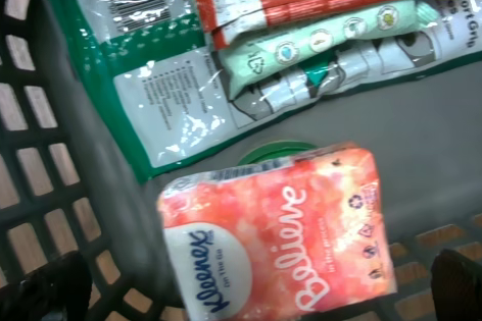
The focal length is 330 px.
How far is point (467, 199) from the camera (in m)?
0.22
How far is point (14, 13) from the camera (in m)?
0.19
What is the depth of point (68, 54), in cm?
20.3
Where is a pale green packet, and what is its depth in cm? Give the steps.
Location: (273, 49)
Endpoints: (228, 71), (417, 1)
Apparent span = sqrt((417 - 228)**2 + (71 - 1)**2) = 202 px
Physical span ~ 11.4 cm
Depth = focal length * physical span / apparent span = 330 * 11.4 / 202 = 18.6 cm
